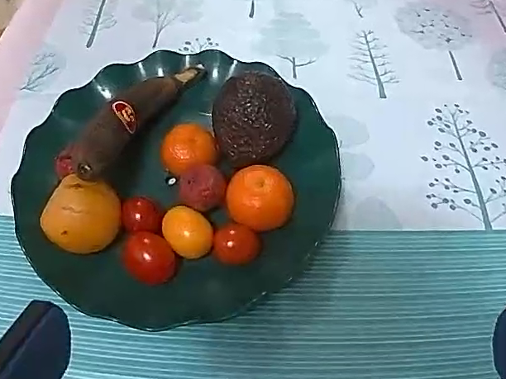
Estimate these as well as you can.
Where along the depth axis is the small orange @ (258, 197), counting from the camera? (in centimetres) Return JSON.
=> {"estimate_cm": 32.7}
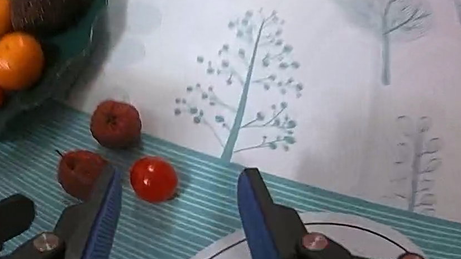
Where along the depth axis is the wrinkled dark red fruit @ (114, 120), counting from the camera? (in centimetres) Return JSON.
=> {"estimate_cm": 20.4}
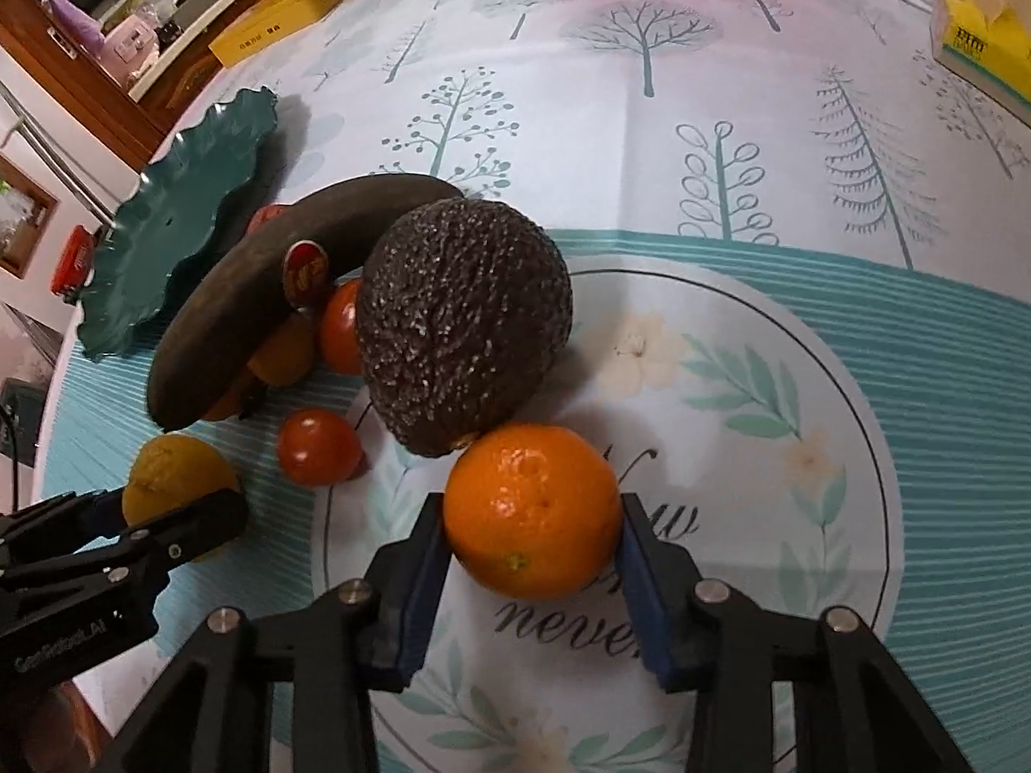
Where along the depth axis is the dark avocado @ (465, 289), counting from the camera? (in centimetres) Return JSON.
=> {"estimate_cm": 9.8}
